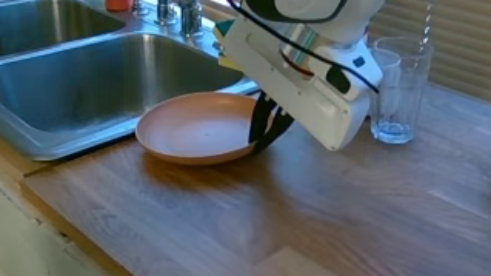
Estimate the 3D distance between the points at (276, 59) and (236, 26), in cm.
6.4
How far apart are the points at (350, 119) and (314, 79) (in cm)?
6.2
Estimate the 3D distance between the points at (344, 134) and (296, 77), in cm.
8.7
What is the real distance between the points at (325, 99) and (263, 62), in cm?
9.0
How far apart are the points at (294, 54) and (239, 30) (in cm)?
10.0
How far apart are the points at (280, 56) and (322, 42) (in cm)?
8.0
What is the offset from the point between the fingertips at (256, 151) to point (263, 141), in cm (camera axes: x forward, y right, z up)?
-3.1, 1.2, 1.2
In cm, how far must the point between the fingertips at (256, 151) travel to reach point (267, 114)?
6.9
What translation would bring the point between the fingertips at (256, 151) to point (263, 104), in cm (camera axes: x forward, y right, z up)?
-5.6, 1.3, 5.6
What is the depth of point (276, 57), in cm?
70.7
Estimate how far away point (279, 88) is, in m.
0.719
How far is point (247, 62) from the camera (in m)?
0.732
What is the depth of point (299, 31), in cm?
64.0
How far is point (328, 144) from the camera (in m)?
0.710
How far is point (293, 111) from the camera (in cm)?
72.1
